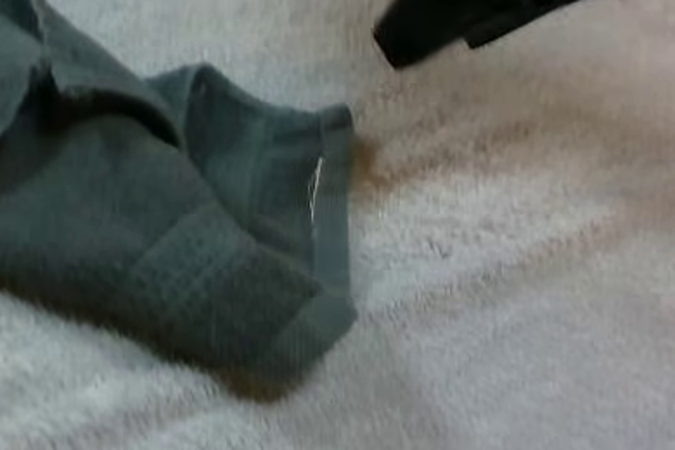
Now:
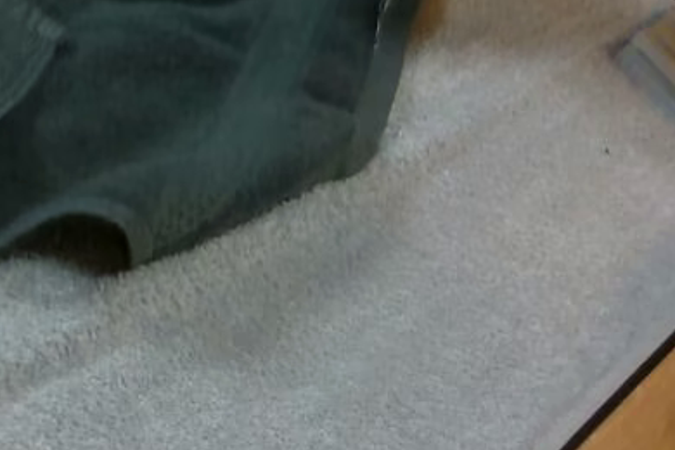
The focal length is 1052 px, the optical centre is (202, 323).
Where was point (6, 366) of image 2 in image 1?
[157, 400]
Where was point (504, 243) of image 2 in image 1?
[660, 321]
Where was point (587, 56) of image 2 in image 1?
out of view
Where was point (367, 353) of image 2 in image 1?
[511, 415]
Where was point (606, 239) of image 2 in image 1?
out of view
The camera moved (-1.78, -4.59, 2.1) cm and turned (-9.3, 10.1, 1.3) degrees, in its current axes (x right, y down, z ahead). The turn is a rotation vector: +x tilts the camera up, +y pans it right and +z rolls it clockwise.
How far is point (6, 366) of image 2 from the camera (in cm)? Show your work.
In image 1: (157, 400)
Lens distortion: small
With the camera's turn undone = (157, 400) rotated by (9.3, -10.1, -1.3) degrees = (-33, 231)
Parallax in y = 231 - 366 = -135 px
Pixels from centre = 231 - 323 = -92 px
Depth = (focal length · move down - pixels from centre · move ahead) / parallax = (1052 · (-4.59) - (-92) · 2.1) / (-135) = (-4828.68 - (-193.2)) / (-135) = -4635.48 / (-135) = 34.3 cm
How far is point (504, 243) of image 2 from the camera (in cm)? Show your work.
In image 1: (660, 321)
Lens distortion: small
With the camera's turn undone = (660, 321) rotated by (9.3, -10.1, -1.3) degrees = (455, 145)
Parallax in y = 145 - 243 = -98 px
Pixels from centre = 145 - 323 = -178 px
Depth = (focal length · move down - pixels from centre · move ahead) / parallax = (1052 · (-4.59) - (-178) · 2.1) / (-98) = (-4828.68 - (-373.8)) / (-98) = -4454.88 / (-98) = 45.5 cm
